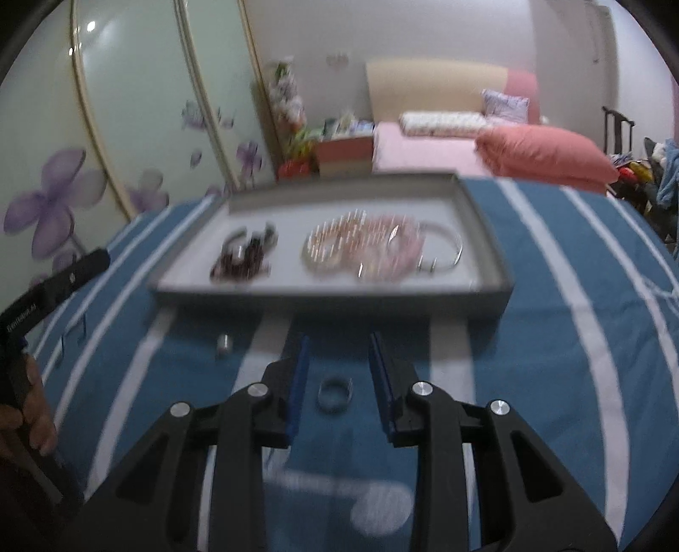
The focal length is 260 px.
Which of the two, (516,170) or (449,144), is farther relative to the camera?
(449,144)

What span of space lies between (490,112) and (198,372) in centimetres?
231.1

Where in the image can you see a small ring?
(335,394)

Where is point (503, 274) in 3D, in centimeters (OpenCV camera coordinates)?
(12.2, -0.2, 16.5)

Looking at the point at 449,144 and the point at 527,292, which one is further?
the point at 449,144

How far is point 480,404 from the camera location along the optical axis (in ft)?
0.415

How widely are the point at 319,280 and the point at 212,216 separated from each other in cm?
20.8

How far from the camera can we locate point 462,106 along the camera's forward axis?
1.597 meters

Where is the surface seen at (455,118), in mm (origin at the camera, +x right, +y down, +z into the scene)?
(842, -1143, 1494)

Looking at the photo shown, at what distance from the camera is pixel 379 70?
61.27 inches

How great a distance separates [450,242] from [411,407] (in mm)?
201

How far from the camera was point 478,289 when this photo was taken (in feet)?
0.482

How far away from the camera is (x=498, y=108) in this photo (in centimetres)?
143.7

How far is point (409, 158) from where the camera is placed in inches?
49.15

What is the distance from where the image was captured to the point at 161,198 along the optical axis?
3.311 feet

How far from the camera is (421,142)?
4.700 ft

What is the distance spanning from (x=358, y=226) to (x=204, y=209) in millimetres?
326

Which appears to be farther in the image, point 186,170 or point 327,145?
point 327,145
